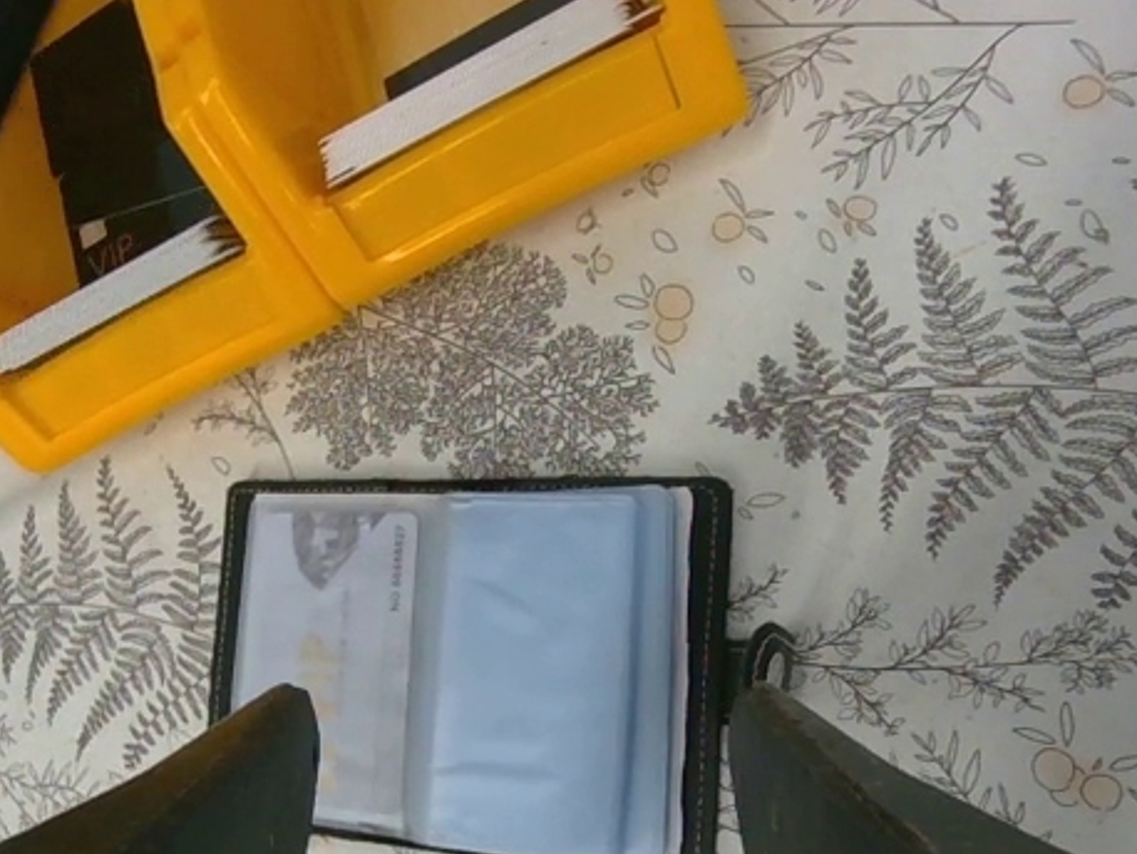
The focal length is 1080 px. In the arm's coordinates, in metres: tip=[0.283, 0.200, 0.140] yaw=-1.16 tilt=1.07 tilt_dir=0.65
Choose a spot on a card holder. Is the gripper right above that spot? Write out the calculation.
Card holder: pixel (542, 698)
Where the gripper would land: (745, 717)
Error right in the picture ≈ -0.050 m
Error up in the picture ≈ 0.005 m
Picture right, in the arm's axes = (cos(yaw), sin(yaw)) = (cos(-1.16), sin(-1.16)) = (0.399, -0.917)
Picture up, in the arm's axes = (-sin(yaw), cos(yaw)) = (0.917, 0.399)
Move = error right × picture right + error up × picture up = -0.050 × (0.399, -0.917) + 0.005 × (0.917, 0.399) = (-0.015, 0.048) m
Goal = tip + move = (0.283, 0.200) + (-0.015, 0.048) = (0.268, 0.248) m
Distance to move = √((-0.015)² + 0.048²) = 0.050 m
Lined up (within 0.02 m)? 0.050 ≥ 0.02, so no
